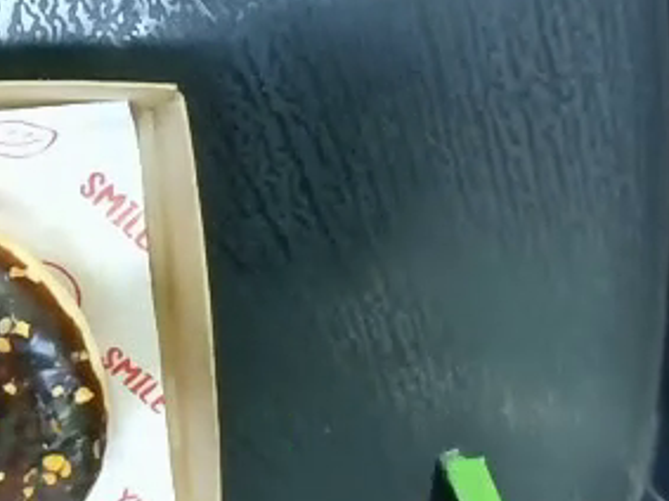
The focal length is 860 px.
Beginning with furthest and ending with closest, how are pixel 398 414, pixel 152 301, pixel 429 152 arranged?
pixel 398 414, pixel 429 152, pixel 152 301

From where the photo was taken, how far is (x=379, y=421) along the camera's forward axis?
222 mm

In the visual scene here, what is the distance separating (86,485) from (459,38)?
12.8 cm

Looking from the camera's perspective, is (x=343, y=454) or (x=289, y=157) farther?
(x=343, y=454)

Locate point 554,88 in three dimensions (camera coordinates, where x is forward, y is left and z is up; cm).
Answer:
(19.4, -5.2, 3.7)

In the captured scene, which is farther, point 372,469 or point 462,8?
point 372,469

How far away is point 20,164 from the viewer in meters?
0.156

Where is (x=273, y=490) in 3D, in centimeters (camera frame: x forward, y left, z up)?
(22.6, 1.5, -6.5)

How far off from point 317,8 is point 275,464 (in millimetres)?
117

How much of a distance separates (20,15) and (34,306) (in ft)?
0.208

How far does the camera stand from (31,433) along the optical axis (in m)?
0.169

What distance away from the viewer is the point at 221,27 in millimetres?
178

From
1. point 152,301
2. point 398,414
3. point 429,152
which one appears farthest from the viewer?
point 398,414

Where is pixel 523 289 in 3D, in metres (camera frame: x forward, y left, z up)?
(0.212, -0.048, -0.010)

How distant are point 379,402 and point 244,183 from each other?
6.9 centimetres

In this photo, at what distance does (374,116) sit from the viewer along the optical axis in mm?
191

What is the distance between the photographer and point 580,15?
0.188 meters

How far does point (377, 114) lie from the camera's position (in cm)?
19.0

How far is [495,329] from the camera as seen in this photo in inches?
8.49

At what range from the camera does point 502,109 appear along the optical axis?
0.194 metres

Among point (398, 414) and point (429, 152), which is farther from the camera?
point (398, 414)

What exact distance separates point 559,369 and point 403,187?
2.70 inches
